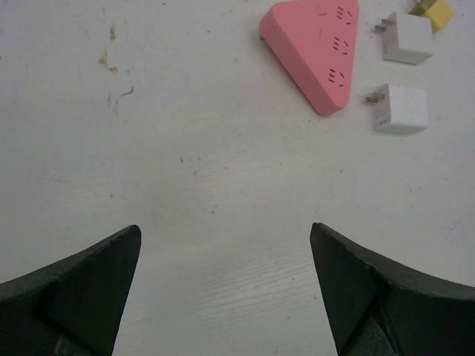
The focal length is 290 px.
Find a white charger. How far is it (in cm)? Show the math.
Location: (399, 107)
Endpoints: (373, 109), (427, 109)
Apparent size = 427 - 373 = 54 px
Real size ≈ 6.3 cm
Depth = focal length × real size / apparent size = 290 × 6.3 / 54 = 33.8 cm
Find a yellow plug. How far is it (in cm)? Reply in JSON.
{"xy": [439, 14], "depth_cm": 38.8}
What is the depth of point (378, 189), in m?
0.356
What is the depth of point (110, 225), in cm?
27.8
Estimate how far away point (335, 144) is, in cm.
35.0
